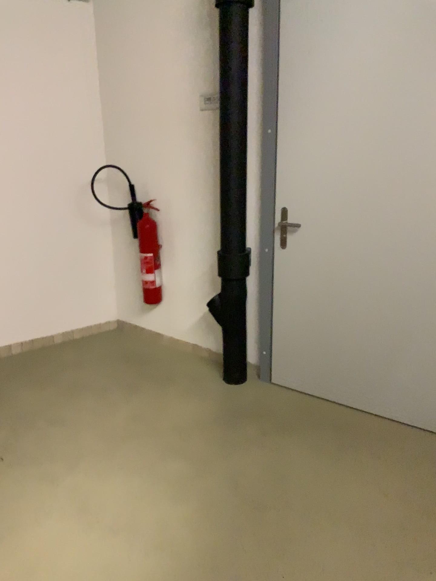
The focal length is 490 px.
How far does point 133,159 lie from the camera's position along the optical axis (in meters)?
3.41

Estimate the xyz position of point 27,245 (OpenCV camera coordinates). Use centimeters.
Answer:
(-132, -27, 338)

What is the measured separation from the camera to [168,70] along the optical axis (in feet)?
9.94

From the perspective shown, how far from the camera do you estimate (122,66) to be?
128 inches

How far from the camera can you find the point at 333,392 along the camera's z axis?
2766 millimetres

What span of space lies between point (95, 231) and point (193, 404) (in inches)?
63.0

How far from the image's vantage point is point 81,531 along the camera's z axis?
1910 mm

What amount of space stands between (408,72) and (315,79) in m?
0.44

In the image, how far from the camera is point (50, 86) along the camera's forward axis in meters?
3.25

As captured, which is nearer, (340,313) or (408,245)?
(408,245)

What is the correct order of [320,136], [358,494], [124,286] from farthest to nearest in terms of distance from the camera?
[124,286], [320,136], [358,494]

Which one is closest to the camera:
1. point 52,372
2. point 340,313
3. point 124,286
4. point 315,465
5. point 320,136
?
point 315,465

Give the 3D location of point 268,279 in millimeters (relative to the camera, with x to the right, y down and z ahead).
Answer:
(308, -30, 2943)

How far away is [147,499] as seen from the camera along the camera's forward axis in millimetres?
2064

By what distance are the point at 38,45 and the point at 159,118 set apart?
2.98 feet

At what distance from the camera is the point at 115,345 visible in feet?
11.8

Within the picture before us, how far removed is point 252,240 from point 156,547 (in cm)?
171

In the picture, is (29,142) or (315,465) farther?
(29,142)

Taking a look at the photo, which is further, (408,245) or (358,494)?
(408,245)

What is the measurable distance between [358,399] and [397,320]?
528 millimetres

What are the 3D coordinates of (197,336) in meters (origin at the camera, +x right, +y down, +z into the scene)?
(-0.14, 0.36, 3.41)

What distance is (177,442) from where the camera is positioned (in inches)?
96.3

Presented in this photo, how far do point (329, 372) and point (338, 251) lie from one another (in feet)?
2.29
